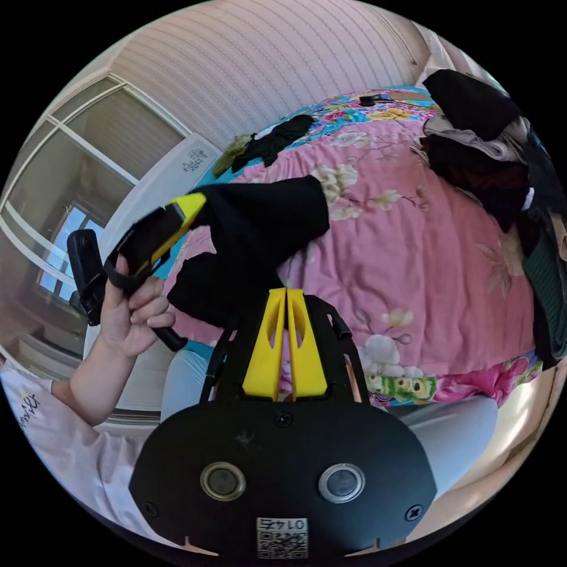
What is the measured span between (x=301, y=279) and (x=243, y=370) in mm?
253

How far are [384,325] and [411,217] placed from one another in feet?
0.64

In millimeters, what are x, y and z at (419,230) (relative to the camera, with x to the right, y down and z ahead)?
(221, -97, 209)

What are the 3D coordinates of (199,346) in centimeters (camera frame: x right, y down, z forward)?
(-27.8, 18.6, 48.5)

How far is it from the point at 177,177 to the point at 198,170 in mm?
263

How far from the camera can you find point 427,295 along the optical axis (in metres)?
0.18

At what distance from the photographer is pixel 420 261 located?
19.5 centimetres

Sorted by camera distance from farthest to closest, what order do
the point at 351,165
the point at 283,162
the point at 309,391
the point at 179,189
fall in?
1. the point at 179,189
2. the point at 283,162
3. the point at 351,165
4. the point at 309,391

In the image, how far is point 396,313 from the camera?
0.20 meters

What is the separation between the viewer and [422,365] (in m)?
0.16

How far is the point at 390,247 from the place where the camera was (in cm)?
22.9

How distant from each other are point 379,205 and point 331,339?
0.31 meters

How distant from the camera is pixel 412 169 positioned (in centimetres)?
24.6

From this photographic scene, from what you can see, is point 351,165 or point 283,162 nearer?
point 351,165

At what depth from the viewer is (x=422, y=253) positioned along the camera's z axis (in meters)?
0.20

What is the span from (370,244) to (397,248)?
0.05 meters

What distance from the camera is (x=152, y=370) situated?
3.654 ft

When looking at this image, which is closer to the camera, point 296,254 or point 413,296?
point 413,296

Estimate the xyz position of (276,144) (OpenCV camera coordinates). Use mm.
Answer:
(-42, -769, 683)

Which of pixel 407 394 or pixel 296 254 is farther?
pixel 296 254

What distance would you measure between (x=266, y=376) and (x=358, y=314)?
7.85 inches

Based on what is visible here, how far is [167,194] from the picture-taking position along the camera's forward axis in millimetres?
1107

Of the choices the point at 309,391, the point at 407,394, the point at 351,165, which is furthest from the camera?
the point at 351,165
